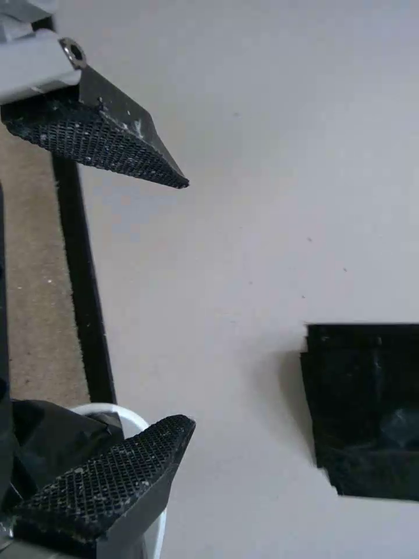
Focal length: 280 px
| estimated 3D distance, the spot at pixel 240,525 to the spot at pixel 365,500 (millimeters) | 207 |
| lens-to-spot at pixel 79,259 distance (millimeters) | 648 |
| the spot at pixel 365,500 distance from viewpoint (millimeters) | 507 |
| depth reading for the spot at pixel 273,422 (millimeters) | 556 |
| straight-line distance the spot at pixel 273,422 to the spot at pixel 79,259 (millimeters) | 466 |
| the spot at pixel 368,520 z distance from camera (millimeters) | 508 |
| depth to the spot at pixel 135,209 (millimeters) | 613 |
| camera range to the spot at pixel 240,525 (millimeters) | 575 |
